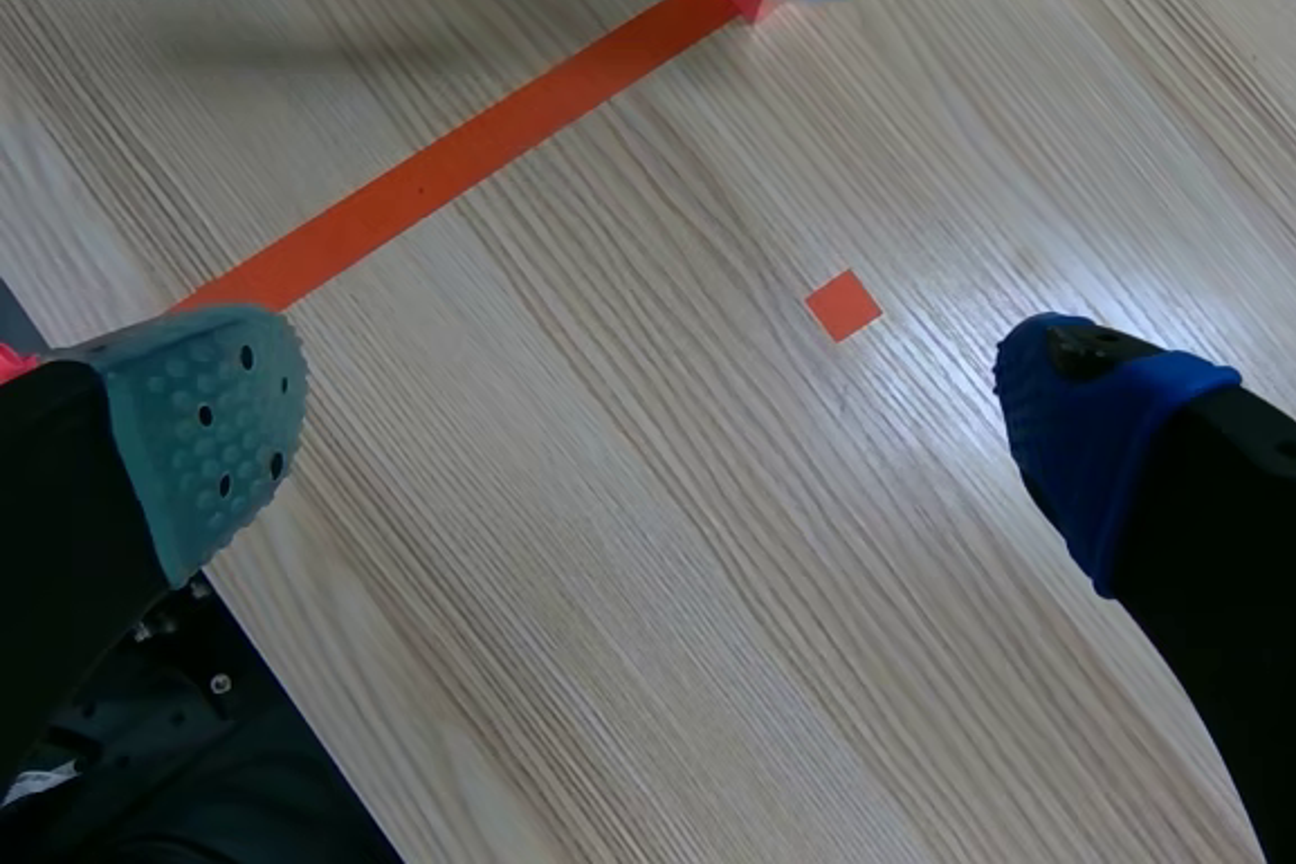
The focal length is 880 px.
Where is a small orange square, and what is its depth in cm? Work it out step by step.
Position in the image: (841, 304)
Endpoints: (827, 283), (859, 329)
Apparent size = sqrt((859 - 827)**2 + (329 - 283)**2) = 56 px
Real size ~ 1.9 cm
Distance = focal length * real size / apparent size = 880 * 1.9 / 56 = 29.9 cm
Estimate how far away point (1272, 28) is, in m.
0.354
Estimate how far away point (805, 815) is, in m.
0.271
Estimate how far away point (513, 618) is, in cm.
27.1
